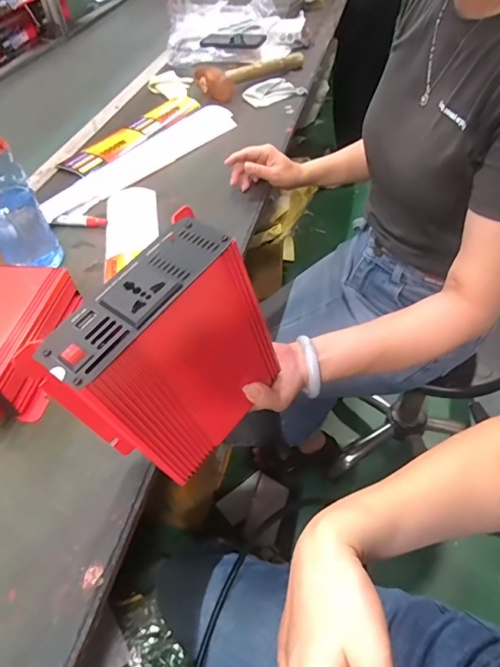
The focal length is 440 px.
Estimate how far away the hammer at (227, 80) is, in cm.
102.4
